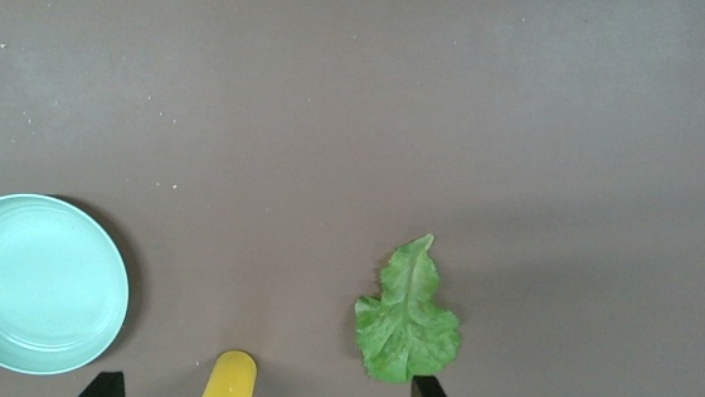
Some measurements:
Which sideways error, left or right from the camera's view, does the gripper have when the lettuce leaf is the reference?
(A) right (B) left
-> (B) left
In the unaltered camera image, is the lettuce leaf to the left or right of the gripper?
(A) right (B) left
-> (A) right
